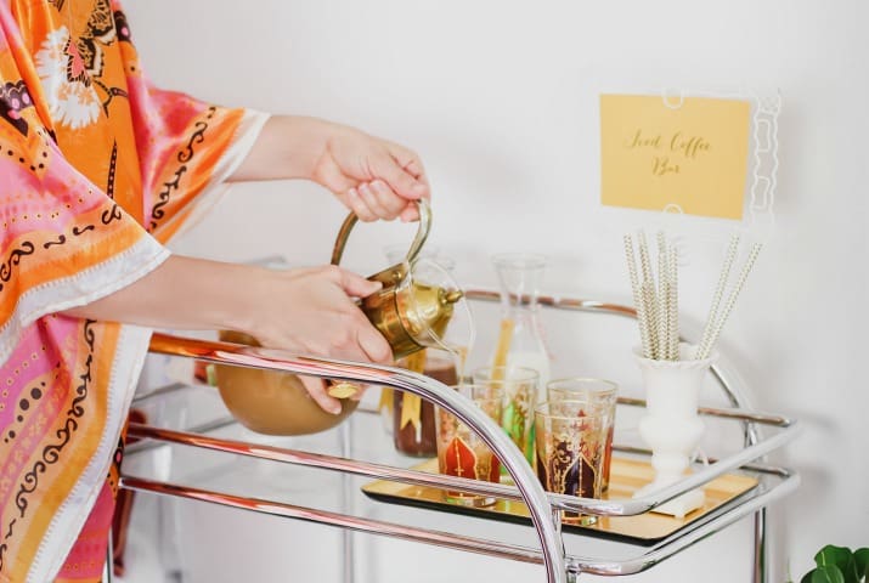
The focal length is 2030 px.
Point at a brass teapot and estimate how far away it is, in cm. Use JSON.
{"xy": [385, 310], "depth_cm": 206.8}
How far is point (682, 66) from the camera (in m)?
2.258
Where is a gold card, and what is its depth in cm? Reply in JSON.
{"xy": [675, 153], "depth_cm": 219.2}
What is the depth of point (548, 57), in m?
2.361
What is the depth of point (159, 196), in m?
2.288
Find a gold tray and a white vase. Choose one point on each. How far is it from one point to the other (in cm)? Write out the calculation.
Gold tray: at (603, 526), depth ≈ 201.2 cm
White vase: at (672, 423), depth ≈ 207.5 cm
Difference in the image plane ≈ 12.4 cm
Depth difference = 207.5 - 201.2 = 6.3 cm
Distance = √(difference in the image plane² + depth difference²) = √(12.4² + 6.3²) = 13.9 cm
